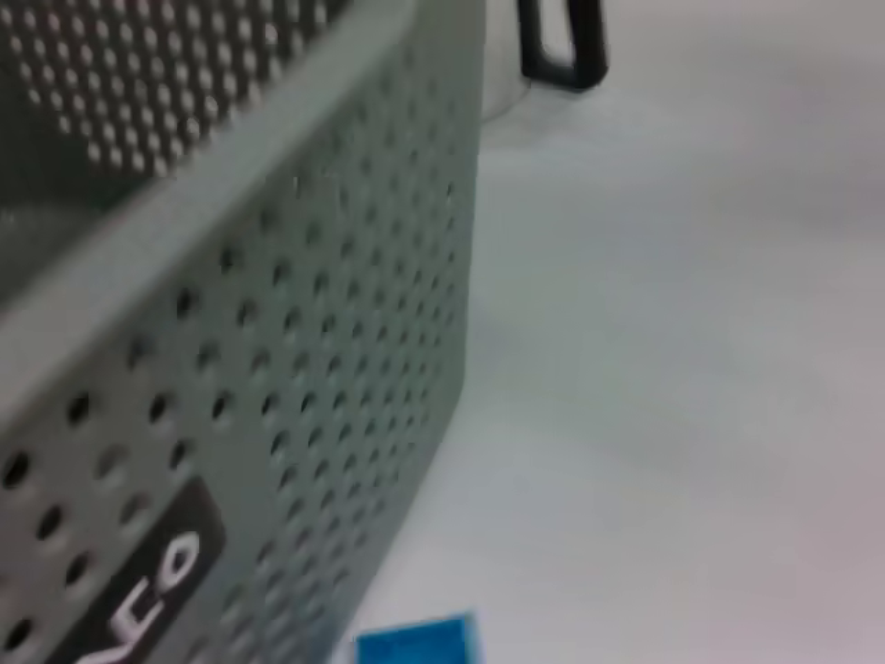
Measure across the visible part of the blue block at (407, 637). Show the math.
True size ≈ 3.3 cm
Edges: (356, 637), (477, 637)
Size in the image = 477 - 356 = 121 px
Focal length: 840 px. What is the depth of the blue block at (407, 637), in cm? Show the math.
Distance from the camera = focal length · true size / size in the image = 840 · 3.3 / 121 = 22.9 cm
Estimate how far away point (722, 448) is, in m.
0.275
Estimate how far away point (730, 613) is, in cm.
23.6
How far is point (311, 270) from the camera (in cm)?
14.5
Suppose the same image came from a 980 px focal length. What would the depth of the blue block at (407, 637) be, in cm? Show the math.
Distance from the camera = focal length · true size / size in the image = 980 · 3.3 / 121 = 26.7 cm
